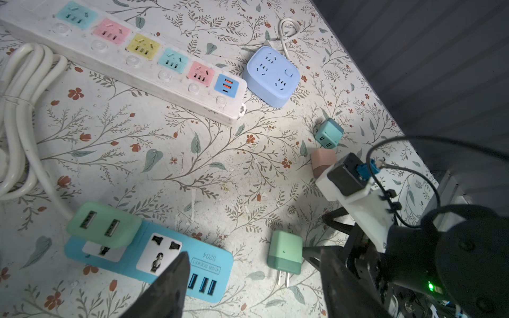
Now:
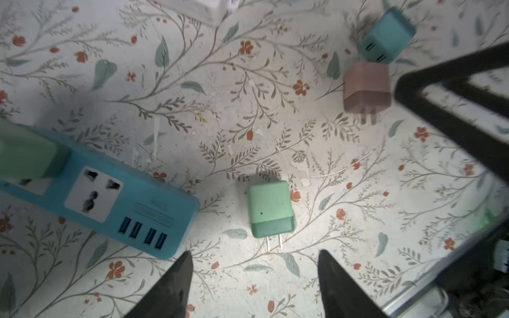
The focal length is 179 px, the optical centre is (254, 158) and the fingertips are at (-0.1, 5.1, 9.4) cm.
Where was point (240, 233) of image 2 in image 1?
[259, 275]
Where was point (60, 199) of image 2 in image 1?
[133, 263]
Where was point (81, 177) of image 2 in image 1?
[150, 243]
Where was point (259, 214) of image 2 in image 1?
[282, 252]
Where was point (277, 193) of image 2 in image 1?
[293, 236]
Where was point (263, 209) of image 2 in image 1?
[285, 249]
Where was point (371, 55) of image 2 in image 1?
[323, 142]
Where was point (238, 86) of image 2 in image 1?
[247, 164]
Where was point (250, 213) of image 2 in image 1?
[276, 252]
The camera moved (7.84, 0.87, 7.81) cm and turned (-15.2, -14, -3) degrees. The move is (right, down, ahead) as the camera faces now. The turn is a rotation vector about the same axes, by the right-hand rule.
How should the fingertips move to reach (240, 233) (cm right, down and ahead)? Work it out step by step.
Same point in image 1: (259, 275)
Lens distortion: small
With the camera's turn undone = (259, 275) rotated by (15.2, 14, 3) degrees = (296, 220)
Shift in x = 296 - 240 = 56 px
Pixels from centre = 296 - 254 = 42 px
Depth = (focal length * move right - pixels from centre * move ahead) / shift = (179 * 7.84 - 42 * 7.81) / 56 = (1403.36 - 328.02) / 56 = 1075.34 / 56 = 19.2 cm
Right of the camera: about -1.6 cm
Down from the camera: about 7.4 cm
From the fingertips = (right, down, depth) - fingertips = (-1.6, 7.4, 19.2) - (-0.1, 5.1, 9.4) = (-1.5, 2.3, 9.8) cm
Would the fingertips close on that exact spot? no
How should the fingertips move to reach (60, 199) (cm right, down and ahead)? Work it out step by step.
Same point in image 1: (133, 263)
Lens distortion: small
With the camera's turn undone = (133, 263) rotated by (15.2, 14, 3) degrees = (194, 195)
Shift in x = 194 - 60 = 134 px
Pixels from centre = 194 - 254 = -60 px
Depth = (focal length * move right - pixels from centre * move ahead) / shift = (179 * 7.84 - (-60) * 7.81) / 134 = (1403.36 - (-468.6)) / 134 = 1871.96 / 134 = 14.0 cm
Right of the camera: about -15.3 cm
Down from the camera: about 3.0 cm
From the fingertips = (right, down, depth) - fingertips = (-15.3, 3.0, 14.0) - (-0.1, 5.1, 9.4) = (-15.2, -2.1, 4.6) cm
Would the fingertips close on that exact spot? no
